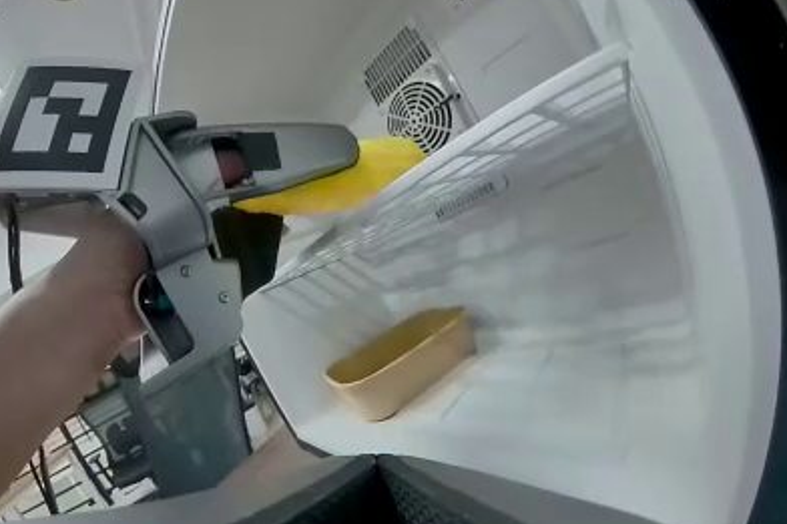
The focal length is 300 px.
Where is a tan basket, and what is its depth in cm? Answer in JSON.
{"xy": [380, 378], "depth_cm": 27.4}
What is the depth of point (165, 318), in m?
0.130
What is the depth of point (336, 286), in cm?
40.4
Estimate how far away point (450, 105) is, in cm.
27.0
